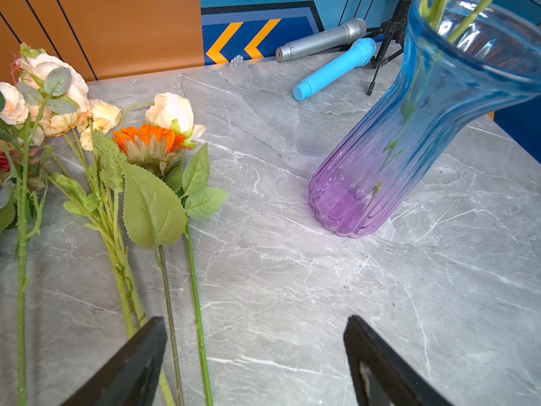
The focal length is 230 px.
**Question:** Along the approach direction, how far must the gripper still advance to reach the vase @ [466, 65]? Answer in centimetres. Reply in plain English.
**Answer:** The vase lies ahead of the gripper tips, along the gripper axis, by 8.3 cm.

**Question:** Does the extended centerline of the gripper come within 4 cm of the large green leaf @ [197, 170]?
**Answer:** no

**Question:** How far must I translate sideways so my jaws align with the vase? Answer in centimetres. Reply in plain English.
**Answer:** The left/right displacement of the vase relative to the tool tip is 11.7 cm right.

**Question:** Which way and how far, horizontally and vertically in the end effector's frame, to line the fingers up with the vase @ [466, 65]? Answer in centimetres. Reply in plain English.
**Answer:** The in-plane displacement from the gripper axis to the vase @ [466, 65] amounts to 11.7 cm right and 9.3 cm up.

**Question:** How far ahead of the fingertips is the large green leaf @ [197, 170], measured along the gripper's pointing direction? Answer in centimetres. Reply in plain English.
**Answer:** The fingertips would draw level with the large green leaf @ [197, 170] after a forward move of 20.0 cm.

